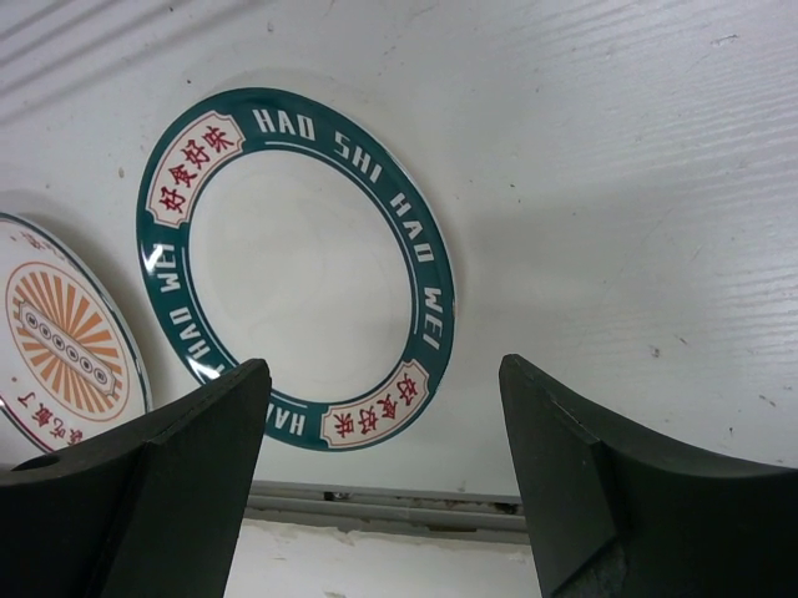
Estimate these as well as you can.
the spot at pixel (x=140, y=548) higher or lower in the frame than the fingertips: lower
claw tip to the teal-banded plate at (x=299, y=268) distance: 112 millimeters
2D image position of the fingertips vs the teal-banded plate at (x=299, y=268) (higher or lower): lower
